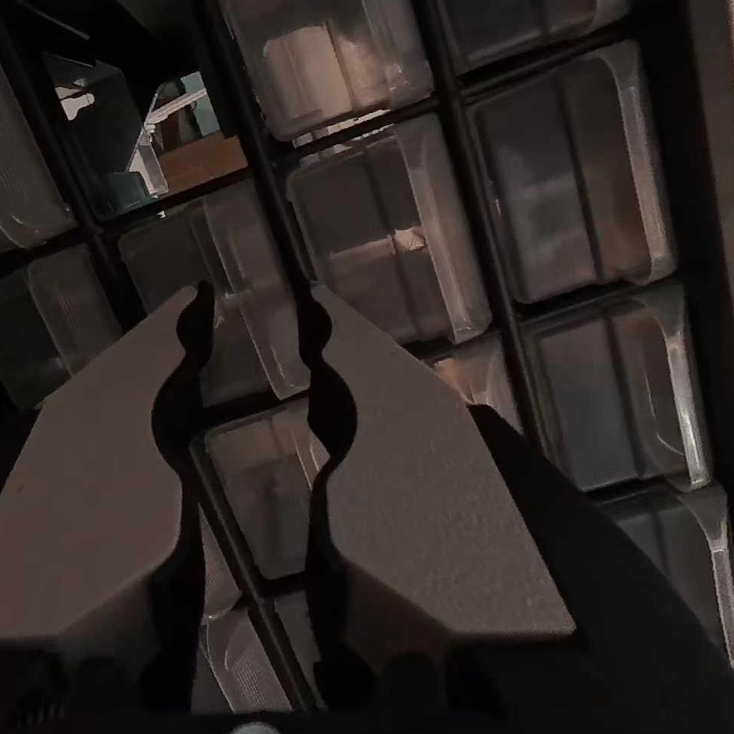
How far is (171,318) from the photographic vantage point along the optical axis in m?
0.11

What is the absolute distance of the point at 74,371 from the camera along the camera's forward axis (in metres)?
0.14

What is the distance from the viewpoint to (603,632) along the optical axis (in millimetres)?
70

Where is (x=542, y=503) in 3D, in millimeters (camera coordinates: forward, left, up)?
(85, -21, -17)

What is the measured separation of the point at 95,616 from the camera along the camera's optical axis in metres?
0.06

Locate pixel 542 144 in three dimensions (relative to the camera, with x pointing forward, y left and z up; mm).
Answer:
(151, -39, 53)

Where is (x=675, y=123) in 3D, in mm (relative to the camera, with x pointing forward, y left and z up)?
(149, -66, 56)

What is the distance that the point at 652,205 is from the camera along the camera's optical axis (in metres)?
0.15

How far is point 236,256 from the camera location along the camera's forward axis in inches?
5.86

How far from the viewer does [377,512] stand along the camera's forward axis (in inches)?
3.14

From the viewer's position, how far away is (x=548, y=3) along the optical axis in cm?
13.9

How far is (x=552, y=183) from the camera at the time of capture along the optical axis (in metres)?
0.15
